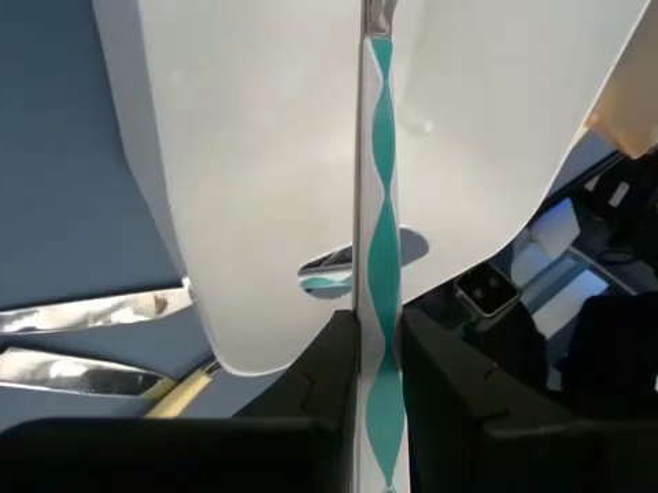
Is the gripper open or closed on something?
The gripper is closed on a long handle with a wavy pattern.

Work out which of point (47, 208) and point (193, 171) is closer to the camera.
Should be point (47, 208).

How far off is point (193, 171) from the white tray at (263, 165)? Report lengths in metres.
About 0.030 meters, straight-line.

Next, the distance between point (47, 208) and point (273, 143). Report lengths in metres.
0.084 meters or so.

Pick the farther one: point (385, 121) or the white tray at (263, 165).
The white tray at (263, 165) is further away.

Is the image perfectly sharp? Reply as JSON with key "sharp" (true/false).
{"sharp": false}

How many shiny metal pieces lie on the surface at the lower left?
Two

